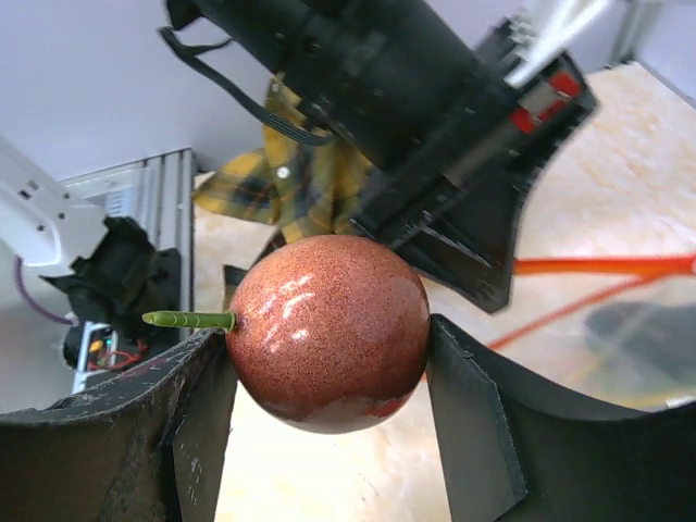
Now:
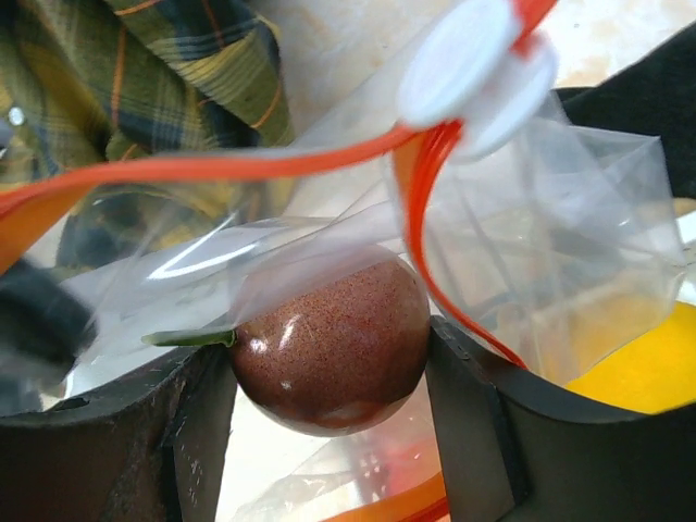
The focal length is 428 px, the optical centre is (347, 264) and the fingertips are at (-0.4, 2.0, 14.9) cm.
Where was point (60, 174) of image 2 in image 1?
[302, 220]
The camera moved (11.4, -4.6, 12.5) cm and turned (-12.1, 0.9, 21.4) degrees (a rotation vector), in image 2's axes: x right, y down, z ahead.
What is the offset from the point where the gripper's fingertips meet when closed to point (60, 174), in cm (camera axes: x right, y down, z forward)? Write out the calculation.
Same point in image 1: (302, 220)
Lens distortion: small
Corrected for the turn = (302, 220) rotated by (12.1, -0.9, -21.4) degrees = (263, 149)
Shift in x = 263 - 60 = 203 px
Pixels from centre = 263 - 347 = -84 px
Depth = (focal length * move right - pixels from centre * move ahead) / shift = (428 * 11.4 - (-84) * 12.5) / 203 = (4879.2 - (-1050)) / 203 = 5929.2 / 203 = 29.2 cm
Right of the camera ≈ -19.9 cm
Down from the camera ≈ -6.2 cm
From the fingertips = (right, down, depth) - fingertips = (-19.9, -6.2, 29.2) - (-0.4, 2.0, 14.9) = (-19.5, -8.2, 14.3) cm
Between the fingers? no
